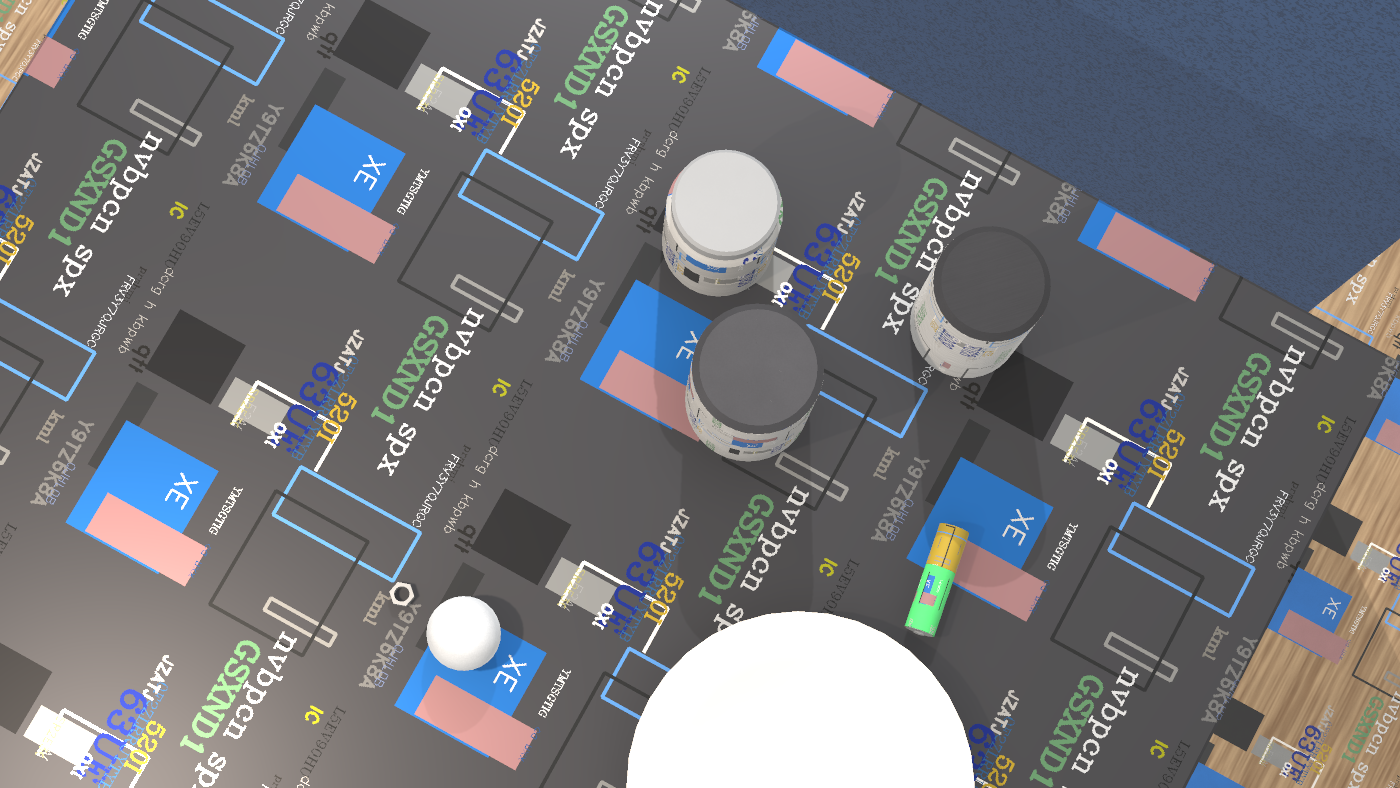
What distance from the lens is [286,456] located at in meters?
1.68

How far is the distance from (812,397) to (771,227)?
100 millimetres

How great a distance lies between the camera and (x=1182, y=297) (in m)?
1.72

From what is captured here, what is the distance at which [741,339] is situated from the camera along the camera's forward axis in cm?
159.2

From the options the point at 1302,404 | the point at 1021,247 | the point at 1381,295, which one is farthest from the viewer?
the point at 1381,295

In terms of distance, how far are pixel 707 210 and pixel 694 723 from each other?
29.8 cm

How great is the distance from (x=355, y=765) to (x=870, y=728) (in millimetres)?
299

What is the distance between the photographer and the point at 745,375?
1.59 meters

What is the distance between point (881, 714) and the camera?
1.66 metres

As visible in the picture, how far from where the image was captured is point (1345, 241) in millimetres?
2120

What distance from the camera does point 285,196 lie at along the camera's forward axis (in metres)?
1.71

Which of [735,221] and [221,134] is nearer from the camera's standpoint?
[735,221]

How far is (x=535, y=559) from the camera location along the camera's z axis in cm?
167.7

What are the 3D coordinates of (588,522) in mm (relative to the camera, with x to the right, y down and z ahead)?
(-66, 76, 1682)

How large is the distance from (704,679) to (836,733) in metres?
0.08

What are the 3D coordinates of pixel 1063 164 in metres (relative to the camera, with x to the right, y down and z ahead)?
(0.291, -0.184, 2.290)

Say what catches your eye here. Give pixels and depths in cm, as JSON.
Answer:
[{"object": "jar", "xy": [721, 223], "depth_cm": 160.9}, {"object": "nut", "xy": [394, 590], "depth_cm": 166.3}]
